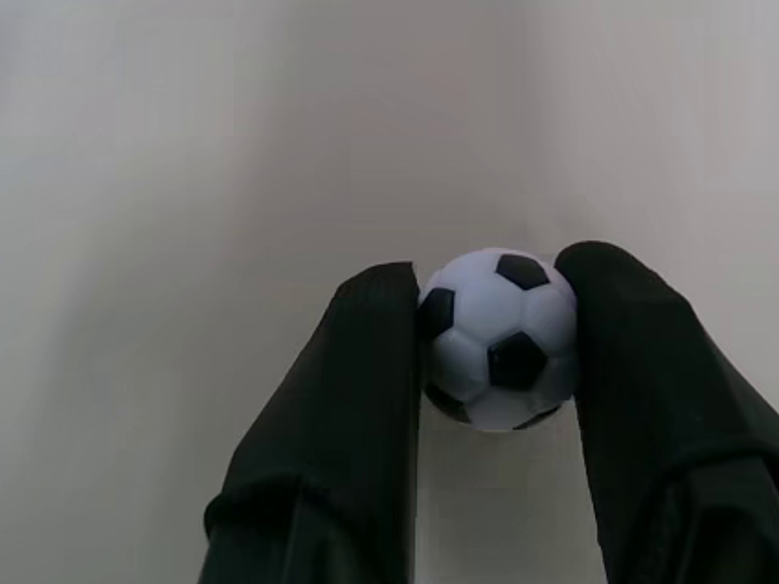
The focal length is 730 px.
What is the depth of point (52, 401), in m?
0.107
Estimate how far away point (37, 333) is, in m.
0.111
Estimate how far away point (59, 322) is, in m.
0.112
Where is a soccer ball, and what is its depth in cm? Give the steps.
Position in the image: (500, 336)
Endpoints: (496, 248), (501, 430)
Apparent span = sqrt((501 - 496)^2 + (430 - 248)^2) = 182 px
Actual span ≈ 2.2 cm
Distance from the camera = focal length * actual span / apparent span = 730 * 2.2 / 182 = 8.8 cm
